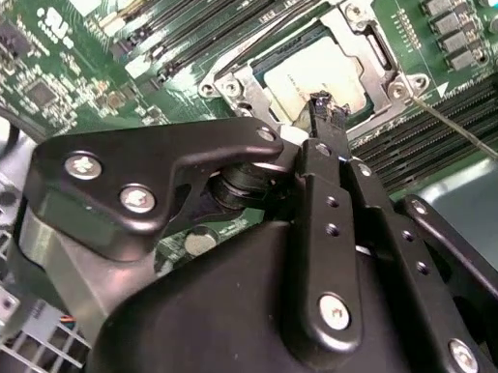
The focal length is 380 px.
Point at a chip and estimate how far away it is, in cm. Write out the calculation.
Location: (40, 94)
Edges: (32, 86), (48, 103)
Apparent span = sqrt((48 - 32)^2 + (103 - 86)^2) = 23 px
Physical span: about 1.1 cm
Depth = focal length * physical span / apparent span = 380 * 1.1 / 23 = 18.2 cm
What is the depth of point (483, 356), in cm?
6.9
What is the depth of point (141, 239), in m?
0.068
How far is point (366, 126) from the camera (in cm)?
20.7
